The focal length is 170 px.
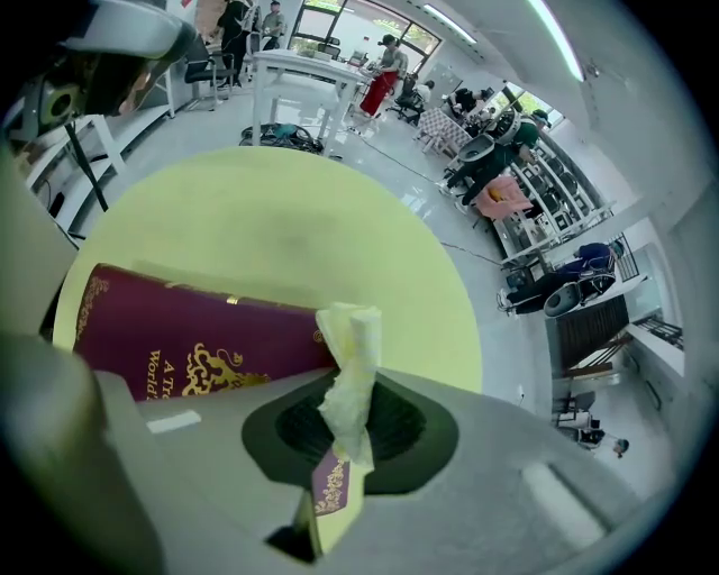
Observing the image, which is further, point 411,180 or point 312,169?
point 411,180

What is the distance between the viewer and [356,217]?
0.22m

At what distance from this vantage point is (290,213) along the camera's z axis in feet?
0.61

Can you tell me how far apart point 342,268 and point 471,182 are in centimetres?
351.8

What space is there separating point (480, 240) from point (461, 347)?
2.50 meters

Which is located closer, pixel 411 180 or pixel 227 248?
pixel 227 248

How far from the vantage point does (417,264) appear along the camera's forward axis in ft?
0.79

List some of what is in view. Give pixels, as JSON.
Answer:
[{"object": "pale yellow cloth", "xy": [351, 370]}]

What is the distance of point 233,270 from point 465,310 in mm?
332

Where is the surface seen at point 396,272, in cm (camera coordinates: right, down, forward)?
(5.3, -1.5, 21.9)

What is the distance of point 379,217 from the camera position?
240 millimetres

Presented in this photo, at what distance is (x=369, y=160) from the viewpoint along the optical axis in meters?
1.63

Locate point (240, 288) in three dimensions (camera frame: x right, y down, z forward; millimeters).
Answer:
(-109, 4, 142)

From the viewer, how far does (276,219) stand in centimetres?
17.6

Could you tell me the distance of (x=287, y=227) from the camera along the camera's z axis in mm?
179

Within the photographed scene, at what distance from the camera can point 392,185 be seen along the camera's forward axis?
1601 mm

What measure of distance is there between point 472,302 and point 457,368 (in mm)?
1612

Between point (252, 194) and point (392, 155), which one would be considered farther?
point (392, 155)
